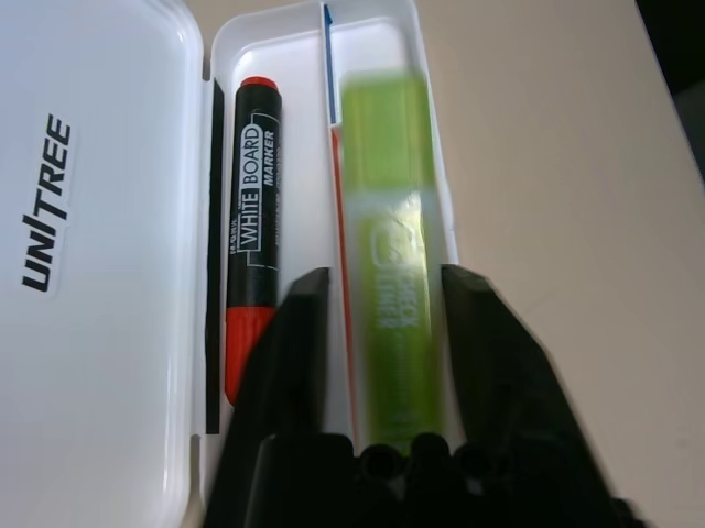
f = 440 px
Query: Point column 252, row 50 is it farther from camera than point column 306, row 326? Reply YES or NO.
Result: YES
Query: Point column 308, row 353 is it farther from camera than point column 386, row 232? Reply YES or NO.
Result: NO
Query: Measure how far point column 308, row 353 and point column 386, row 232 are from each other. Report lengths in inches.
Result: 2.1 in
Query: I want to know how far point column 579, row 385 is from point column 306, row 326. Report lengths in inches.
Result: 3.8 in
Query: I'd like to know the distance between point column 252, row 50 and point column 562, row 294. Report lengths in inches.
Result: 6.4 in
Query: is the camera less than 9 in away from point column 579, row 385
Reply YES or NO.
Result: YES
